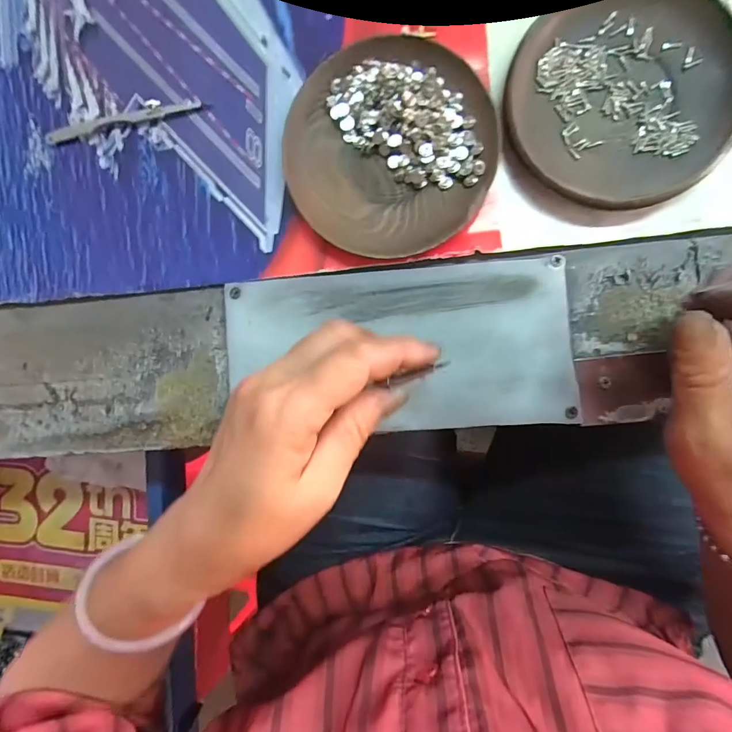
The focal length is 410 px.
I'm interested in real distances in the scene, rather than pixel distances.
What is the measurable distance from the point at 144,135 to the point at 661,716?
407mm

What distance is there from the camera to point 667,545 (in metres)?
0.316

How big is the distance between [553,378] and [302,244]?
0.163 m

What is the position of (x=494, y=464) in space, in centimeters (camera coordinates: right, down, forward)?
(13.2, 10.1, 42.2)

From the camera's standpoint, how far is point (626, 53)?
0.217 metres

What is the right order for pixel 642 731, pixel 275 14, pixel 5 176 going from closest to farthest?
pixel 642 731
pixel 275 14
pixel 5 176

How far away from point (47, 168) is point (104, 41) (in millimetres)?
87

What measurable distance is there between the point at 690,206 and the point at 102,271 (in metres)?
0.347

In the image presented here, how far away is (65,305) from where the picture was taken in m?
0.265

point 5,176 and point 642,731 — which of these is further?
point 5,176

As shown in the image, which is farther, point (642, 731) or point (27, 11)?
point (27, 11)

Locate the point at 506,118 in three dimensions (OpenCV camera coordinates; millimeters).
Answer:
(75, -132, 220)

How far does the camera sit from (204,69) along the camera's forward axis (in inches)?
9.83

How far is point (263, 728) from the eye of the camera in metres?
0.184

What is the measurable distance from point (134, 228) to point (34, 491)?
393 millimetres

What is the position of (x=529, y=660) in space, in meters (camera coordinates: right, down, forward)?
(0.084, 0.151, 0.210)

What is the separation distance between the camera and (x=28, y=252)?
270 mm

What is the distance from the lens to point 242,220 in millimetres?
251

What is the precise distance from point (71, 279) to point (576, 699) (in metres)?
0.364

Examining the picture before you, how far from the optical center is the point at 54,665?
0.711 feet

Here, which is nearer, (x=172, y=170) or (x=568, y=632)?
(x=568, y=632)

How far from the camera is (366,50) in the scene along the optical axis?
0.225m

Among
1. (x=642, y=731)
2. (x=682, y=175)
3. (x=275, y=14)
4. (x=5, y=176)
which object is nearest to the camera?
(x=642, y=731)
